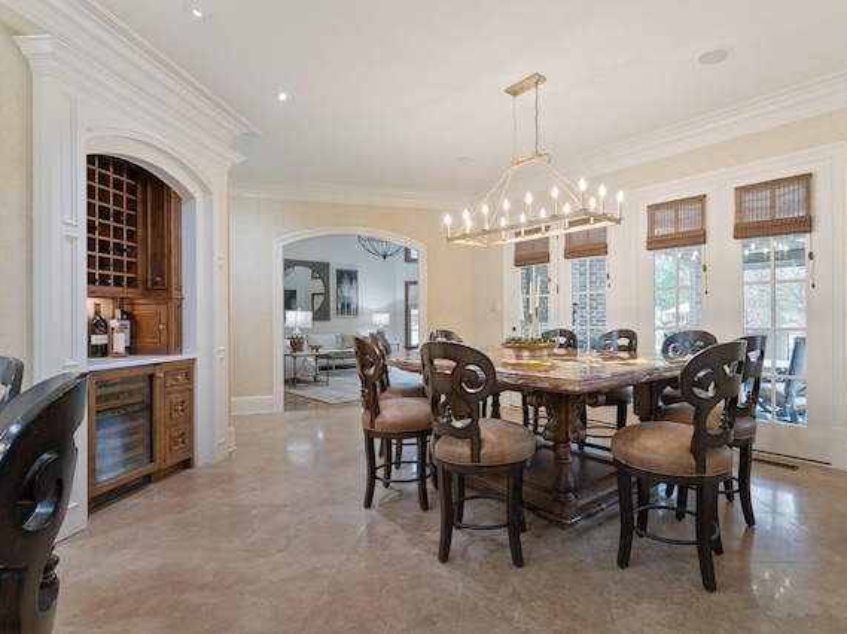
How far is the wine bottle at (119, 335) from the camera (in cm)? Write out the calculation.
Endpoints: (118, 309), (118, 357)
True size ≈ 34.1 cm
Size in the image = 357 - 309 = 48 px
Focal length ≈ 460 px
Depth = focal length * true size / size in the image = 460 * 34.1 / 48 = 326.8 cm
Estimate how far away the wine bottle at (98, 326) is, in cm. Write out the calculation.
Endpoints: (98, 302), (98, 357)
True size ≈ 38.6 cm
Size in the image = 357 - 302 = 55 px
Depth = focal length * true size / size in the image = 460 * 38.6 / 55 = 322.8 cm
